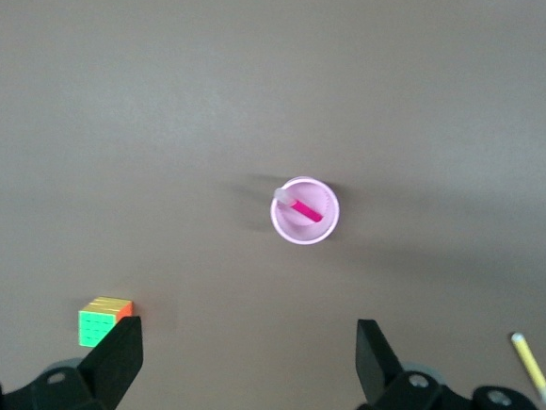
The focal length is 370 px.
Quick one: depth of the point at (186, 396)?
(A) 227 mm (B) 646 mm (C) 1090 mm (D) 382 mm
Answer: B
Quick one: depth of the point at (462, 339)?
(A) 1223 mm (B) 603 mm
Answer: B
Quick one: depth of the point at (137, 110)?
(A) 350 mm (B) 578 mm
Answer: B
Quick one: depth of the point at (377, 252)?
(A) 929 mm (B) 375 mm (C) 590 mm (D) 238 mm
Answer: C
